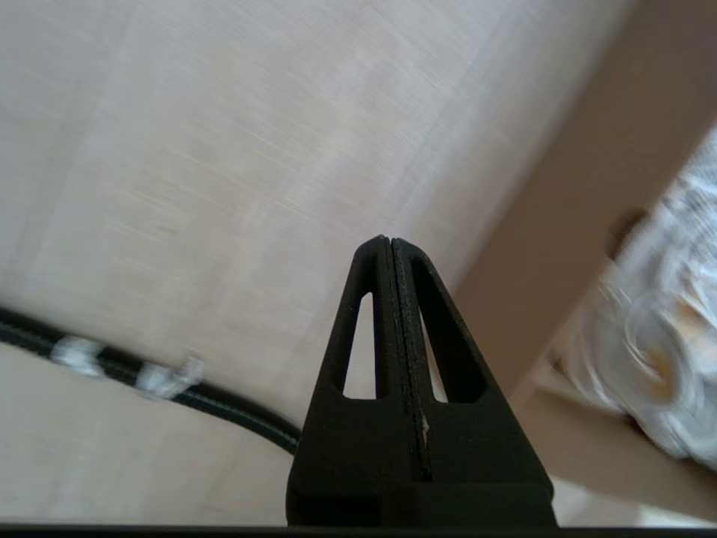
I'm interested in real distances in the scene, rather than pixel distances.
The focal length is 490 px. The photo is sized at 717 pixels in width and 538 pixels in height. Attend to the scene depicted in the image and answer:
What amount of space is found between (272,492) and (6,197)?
31.8 centimetres

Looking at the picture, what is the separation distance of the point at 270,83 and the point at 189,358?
0.682ft

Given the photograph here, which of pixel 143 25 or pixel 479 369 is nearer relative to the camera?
pixel 479 369

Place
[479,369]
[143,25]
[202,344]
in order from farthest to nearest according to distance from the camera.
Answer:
[202,344] → [143,25] → [479,369]

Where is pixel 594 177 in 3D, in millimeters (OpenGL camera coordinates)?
(143, 55, -298)

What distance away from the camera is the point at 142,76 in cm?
28.2

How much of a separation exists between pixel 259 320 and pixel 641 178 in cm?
26.3

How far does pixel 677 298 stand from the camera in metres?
0.311

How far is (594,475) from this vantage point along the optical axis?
341 mm

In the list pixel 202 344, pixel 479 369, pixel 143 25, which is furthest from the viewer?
pixel 202 344

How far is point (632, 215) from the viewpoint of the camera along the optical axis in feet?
0.863

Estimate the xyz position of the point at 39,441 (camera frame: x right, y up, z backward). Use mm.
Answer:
(-251, -136, -370)

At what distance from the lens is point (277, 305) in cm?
36.0

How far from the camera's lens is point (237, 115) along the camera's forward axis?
0.301m

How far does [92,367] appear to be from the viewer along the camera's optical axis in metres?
0.330

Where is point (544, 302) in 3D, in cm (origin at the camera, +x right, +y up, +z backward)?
(11.3, -2.0, -29.6)

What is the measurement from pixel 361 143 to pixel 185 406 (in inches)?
9.65

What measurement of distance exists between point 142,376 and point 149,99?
0.190m

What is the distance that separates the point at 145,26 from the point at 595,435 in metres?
0.427

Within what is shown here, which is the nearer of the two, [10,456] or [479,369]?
[479,369]

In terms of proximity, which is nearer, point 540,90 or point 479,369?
point 479,369

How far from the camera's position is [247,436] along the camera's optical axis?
0.406 m

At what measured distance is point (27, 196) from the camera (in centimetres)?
29.6
